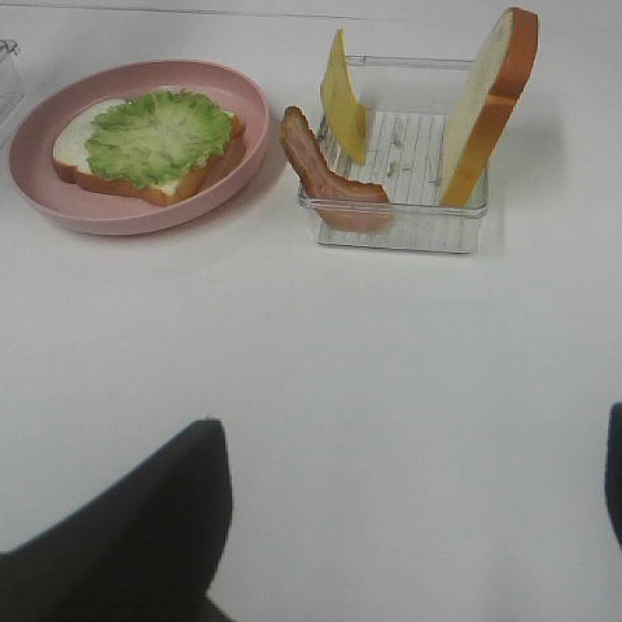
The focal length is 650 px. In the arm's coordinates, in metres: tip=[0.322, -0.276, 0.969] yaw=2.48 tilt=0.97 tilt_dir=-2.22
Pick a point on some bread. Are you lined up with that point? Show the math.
Bread: at (502, 68)
Spot straight below the gripper: below the picture
Gap right in the picture ≈ 0.064 m
Gap up in the picture ≈ 0.308 m
Picture right, in the arm's axes = (cos(yaw), sin(yaw)) = (cos(2.48), sin(2.48)) = (-0.789, 0.614)
Picture up, in the arm's axes = (-sin(yaw), cos(yaw)) = (-0.614, -0.789)
Move = gap right × picture right + gap up × picture up = 0.064 × (-0.789, 0.614) + 0.308 × (-0.614, -0.789) = (-0.240, -0.204) m
Target = tip + move = (0.322, -0.276) + (-0.240, -0.204) = (0.082, -0.480) m
Length of the move = √((-0.240)² + (-0.204)²) = 0.315 m
Lined up (within 0.02 m)? 0.315 ≥ 0.02, so no
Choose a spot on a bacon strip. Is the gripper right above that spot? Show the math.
Bacon strip: at (323, 184)
Spot straight below the gripper: below the picture
Gap right in the picture ≈ -0.055 m
Gap up in the picture ≈ 0.276 m
Picture right, in the arm's axes = (cos(yaw), sin(yaw)) = (cos(2.48), sin(2.48)) = (-0.789, 0.614)
Picture up, in the arm's axes = (-sin(yaw), cos(yaw)) = (-0.614, -0.789)
Move = gap right × picture right + gap up × picture up = -0.055 × (-0.789, 0.614) + 0.276 × (-0.614, -0.789) = (-0.126, -0.252) m
Target = tip + move = (0.322, -0.276) + (-0.126, -0.252) = (0.196, -0.528) m
Length of the move = √((-0.126)² + (-0.252)²) = 0.282 m
Lined up (within 0.02 m)? 0.282 ≥ 0.02, so no
